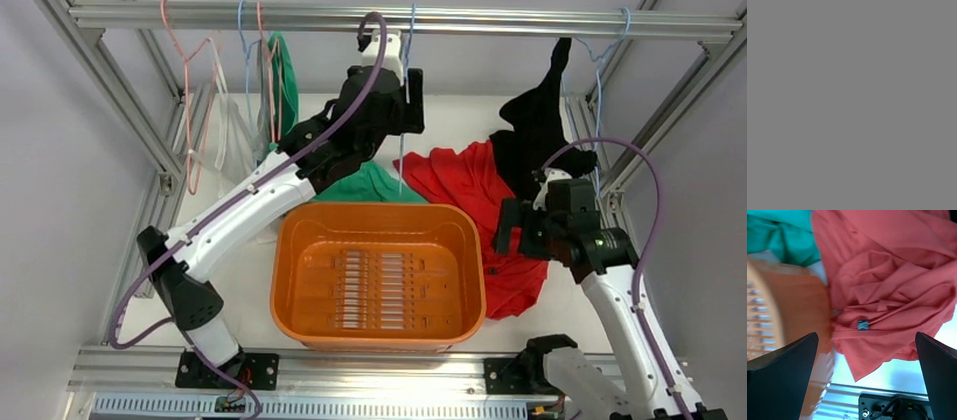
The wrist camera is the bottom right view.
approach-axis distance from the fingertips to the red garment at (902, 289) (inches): 3.5
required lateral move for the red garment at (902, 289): right
